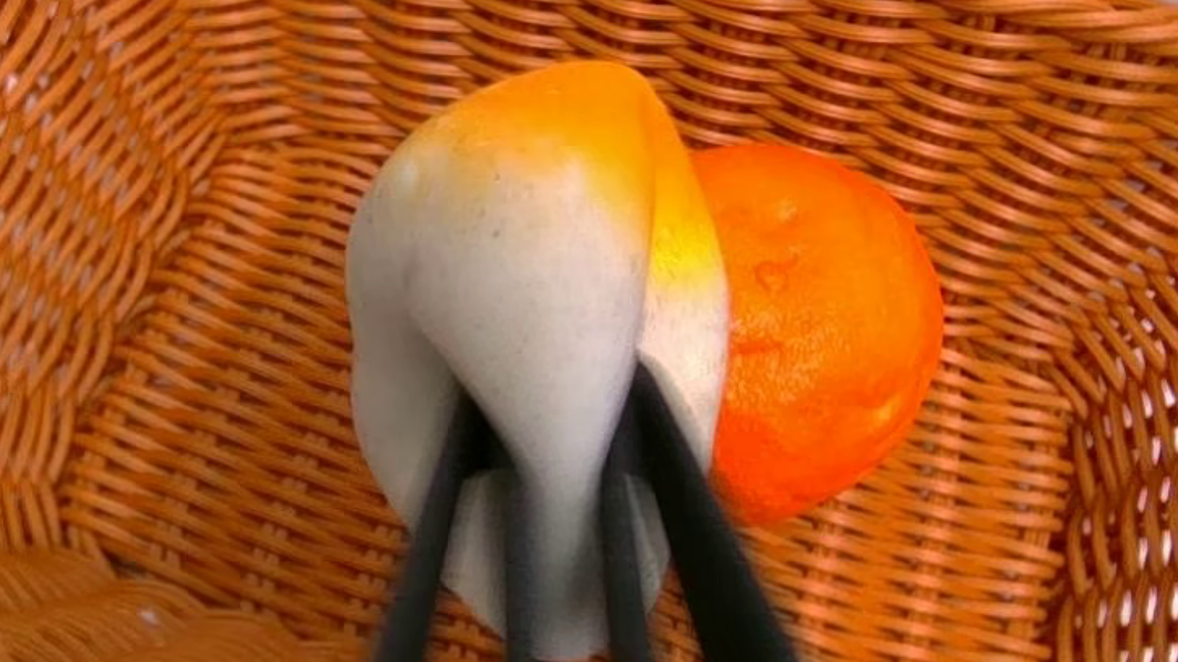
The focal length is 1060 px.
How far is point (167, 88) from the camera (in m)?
0.255
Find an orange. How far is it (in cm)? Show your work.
Position in the image: (820, 320)
Edge pixels: (813, 153), (836, 493)
Apparent size = sqrt((836 - 813)^2 + (493 - 153)^2) = 341 px
Real size: about 6.2 cm
Depth = focal length * real size / apparent size = 1060 * 6.2 / 341 = 19.3 cm
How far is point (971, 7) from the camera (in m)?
0.205
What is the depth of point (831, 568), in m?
0.236
